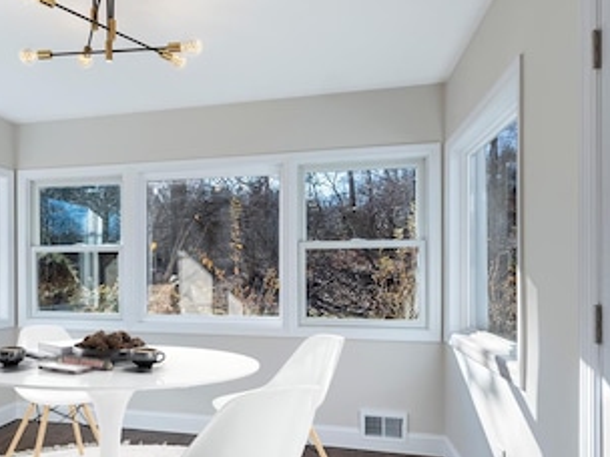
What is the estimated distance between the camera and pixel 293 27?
287 centimetres

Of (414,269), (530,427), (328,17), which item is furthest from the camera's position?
(414,269)

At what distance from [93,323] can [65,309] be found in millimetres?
320

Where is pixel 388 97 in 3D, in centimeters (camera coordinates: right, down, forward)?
(51, -86, 384)

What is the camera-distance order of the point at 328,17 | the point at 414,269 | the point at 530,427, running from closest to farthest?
the point at 530,427 < the point at 328,17 < the point at 414,269

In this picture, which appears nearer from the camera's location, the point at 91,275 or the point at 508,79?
the point at 508,79

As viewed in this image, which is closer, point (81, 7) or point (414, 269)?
point (81, 7)

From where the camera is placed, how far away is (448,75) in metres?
3.66

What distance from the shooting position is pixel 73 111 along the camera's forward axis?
3967 mm

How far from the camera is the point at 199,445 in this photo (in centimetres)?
136

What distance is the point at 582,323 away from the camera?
1.69 meters

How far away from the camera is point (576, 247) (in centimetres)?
177

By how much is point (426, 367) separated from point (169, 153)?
2.39 meters

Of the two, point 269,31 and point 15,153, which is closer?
point 269,31

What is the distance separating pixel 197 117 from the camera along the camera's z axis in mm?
3990

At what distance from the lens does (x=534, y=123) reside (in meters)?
2.17

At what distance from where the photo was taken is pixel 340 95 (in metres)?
3.88

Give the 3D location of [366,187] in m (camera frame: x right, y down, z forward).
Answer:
(0.38, -0.27, 3.93)

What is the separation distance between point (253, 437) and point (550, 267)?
1207 mm

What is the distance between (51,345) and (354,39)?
224 cm

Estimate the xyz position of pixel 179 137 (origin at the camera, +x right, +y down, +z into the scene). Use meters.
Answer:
(-0.97, -0.68, 4.00)

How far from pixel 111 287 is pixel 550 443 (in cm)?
327

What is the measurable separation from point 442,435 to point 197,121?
278cm
